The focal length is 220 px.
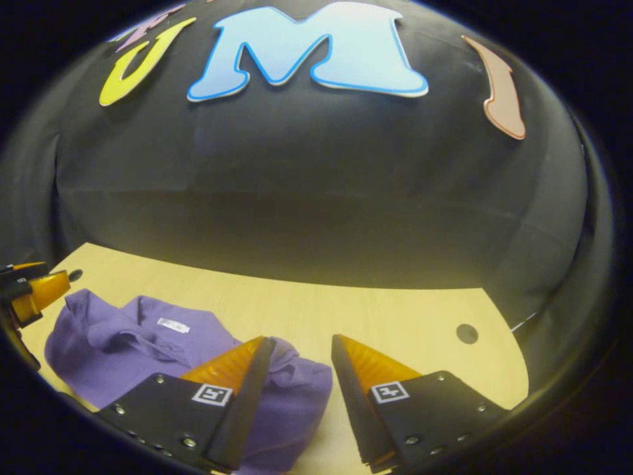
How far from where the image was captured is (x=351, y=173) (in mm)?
280

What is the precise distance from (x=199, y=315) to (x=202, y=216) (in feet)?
0.621

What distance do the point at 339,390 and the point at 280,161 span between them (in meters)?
0.350

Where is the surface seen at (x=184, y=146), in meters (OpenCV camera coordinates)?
(-0.214, -0.176, 0.270)

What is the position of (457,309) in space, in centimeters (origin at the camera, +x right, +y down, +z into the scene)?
(27.8, 15.5, 32.2)

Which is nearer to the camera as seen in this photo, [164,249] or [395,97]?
[395,97]

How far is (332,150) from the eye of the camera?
0.265 m

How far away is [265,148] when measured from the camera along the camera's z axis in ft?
0.882

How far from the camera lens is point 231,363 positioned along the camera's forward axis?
88 millimetres

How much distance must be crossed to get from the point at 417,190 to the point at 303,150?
0.586ft

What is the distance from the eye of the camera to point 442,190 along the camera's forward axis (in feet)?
0.931

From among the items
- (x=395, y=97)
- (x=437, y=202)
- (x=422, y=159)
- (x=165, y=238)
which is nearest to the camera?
(x=395, y=97)

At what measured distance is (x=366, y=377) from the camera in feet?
0.258

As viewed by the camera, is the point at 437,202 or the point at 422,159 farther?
the point at 437,202

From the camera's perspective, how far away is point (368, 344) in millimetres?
259

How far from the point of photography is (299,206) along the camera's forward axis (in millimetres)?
310

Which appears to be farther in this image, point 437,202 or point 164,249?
point 164,249

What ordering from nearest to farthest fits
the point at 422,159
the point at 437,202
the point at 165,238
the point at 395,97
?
the point at 395,97, the point at 422,159, the point at 437,202, the point at 165,238

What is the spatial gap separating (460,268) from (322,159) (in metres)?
0.358

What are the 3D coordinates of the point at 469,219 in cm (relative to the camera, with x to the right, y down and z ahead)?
(27.5, -3.9, 30.6)

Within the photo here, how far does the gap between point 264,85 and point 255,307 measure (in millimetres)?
386

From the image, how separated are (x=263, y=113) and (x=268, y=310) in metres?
0.334

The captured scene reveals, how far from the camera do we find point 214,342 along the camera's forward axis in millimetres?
220
